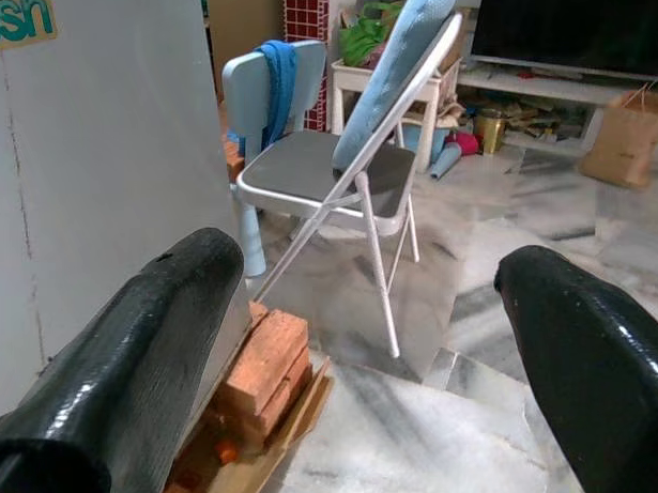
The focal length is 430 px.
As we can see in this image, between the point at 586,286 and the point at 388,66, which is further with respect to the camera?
the point at 388,66

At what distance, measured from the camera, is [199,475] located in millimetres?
828

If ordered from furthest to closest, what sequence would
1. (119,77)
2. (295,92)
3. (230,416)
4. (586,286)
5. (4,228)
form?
(295,92) → (230,416) → (119,77) → (4,228) → (586,286)

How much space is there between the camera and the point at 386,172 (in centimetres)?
102.1

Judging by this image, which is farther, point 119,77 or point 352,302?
point 352,302

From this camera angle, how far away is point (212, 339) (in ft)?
0.31

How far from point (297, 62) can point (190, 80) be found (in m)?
0.59

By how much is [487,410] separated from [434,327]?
250 millimetres

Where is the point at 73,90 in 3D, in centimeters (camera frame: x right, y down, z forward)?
(-22.9, -14.0, 38.2)

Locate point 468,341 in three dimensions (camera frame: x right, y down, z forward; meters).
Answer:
(0.358, 0.246, 1.115)

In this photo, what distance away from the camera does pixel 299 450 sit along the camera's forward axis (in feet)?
2.89

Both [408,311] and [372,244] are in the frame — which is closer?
[372,244]

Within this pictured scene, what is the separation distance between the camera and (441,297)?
4.071 feet

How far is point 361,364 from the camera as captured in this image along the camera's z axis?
3.452 feet

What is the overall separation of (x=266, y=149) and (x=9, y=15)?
0.77 meters

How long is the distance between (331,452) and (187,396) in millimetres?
893

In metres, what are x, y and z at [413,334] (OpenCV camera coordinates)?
(0.220, 0.229, 1.130)

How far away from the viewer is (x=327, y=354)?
107.3cm

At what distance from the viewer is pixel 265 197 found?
92.1 centimetres

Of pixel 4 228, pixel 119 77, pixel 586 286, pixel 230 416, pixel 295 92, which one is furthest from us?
pixel 295 92

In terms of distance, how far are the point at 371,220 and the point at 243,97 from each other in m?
0.42

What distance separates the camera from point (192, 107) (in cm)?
55.8

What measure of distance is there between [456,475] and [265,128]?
2.933 feet
